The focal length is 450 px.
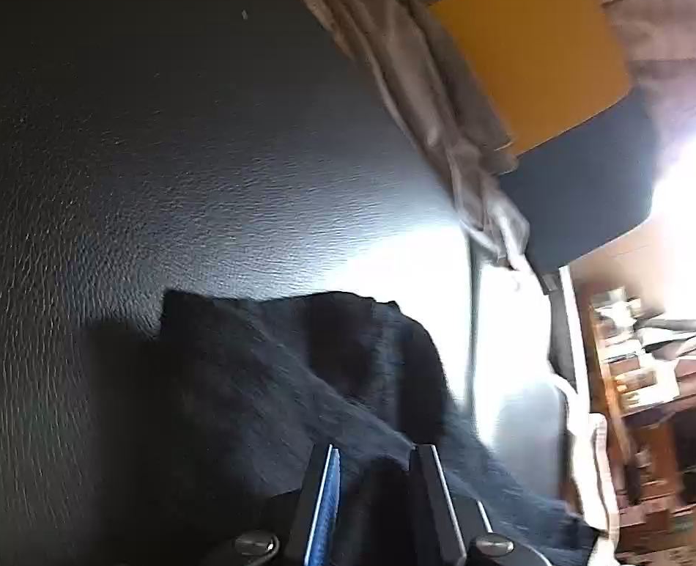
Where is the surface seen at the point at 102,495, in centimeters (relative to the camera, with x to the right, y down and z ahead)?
(-7.1, 5.7, 10.4)

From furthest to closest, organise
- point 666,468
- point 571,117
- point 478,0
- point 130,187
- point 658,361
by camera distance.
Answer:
point 666,468 → point 658,361 → point 571,117 → point 478,0 → point 130,187

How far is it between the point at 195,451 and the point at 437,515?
0.072m

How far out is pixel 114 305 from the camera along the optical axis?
134mm

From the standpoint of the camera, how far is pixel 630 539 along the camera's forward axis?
6.961 feet

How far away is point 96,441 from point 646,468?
229.8 centimetres

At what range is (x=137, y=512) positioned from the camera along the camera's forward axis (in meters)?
0.110

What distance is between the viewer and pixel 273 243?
0.208 meters

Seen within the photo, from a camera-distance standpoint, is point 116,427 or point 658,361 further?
point 658,361

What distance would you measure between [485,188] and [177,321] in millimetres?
775

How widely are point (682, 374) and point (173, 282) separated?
6.587 ft

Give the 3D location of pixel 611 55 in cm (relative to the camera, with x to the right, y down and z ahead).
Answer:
(55.4, -51.5, 76.8)

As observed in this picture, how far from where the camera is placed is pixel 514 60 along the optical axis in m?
0.786

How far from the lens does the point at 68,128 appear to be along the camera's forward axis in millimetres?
136

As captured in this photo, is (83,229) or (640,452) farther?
(640,452)

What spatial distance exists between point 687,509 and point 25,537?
3.098 meters

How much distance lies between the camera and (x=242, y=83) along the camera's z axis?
8.86 inches

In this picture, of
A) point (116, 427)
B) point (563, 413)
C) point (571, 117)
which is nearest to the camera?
point (116, 427)

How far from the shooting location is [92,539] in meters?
0.095

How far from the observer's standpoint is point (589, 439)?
1.892 feet

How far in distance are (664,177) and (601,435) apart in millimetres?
762

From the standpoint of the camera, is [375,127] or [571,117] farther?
[571,117]

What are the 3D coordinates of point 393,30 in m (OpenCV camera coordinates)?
(0.063, -0.393, 0.618)
